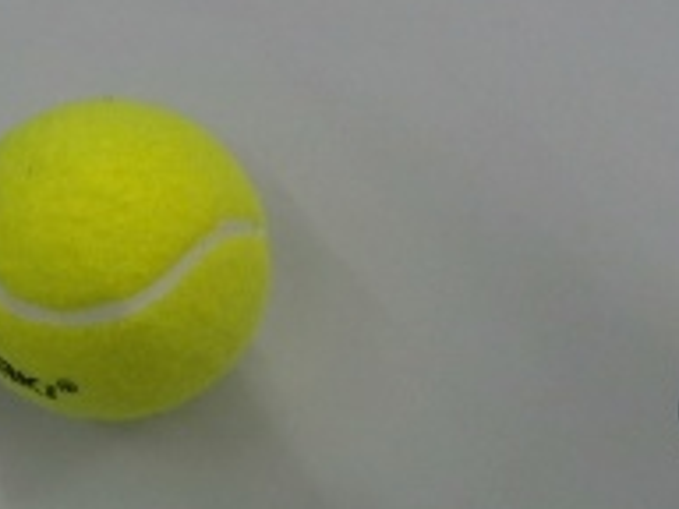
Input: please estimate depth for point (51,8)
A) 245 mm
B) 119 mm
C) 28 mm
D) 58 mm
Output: A) 245 mm
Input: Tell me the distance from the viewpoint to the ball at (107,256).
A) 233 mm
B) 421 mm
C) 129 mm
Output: C) 129 mm
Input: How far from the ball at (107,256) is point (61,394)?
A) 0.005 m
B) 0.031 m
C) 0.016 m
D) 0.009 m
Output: B) 0.031 m
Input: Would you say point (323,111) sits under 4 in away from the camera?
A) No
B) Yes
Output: A) No
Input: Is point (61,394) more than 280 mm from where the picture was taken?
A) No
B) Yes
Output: A) No
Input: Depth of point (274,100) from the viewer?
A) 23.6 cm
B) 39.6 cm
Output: A) 23.6 cm
